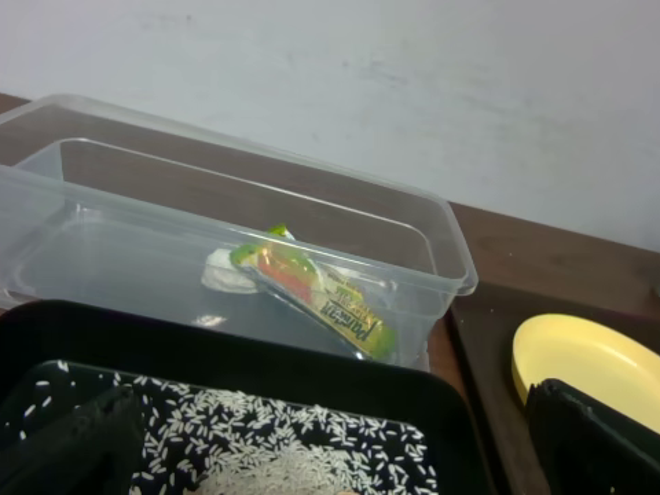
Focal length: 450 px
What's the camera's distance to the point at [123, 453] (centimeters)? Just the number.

9.0

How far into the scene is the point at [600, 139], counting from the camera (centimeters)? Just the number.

59.2

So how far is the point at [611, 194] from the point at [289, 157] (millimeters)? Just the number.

515

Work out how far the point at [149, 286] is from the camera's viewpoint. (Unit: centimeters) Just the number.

27.9

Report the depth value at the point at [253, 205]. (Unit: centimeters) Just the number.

37.8

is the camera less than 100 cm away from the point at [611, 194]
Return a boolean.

true

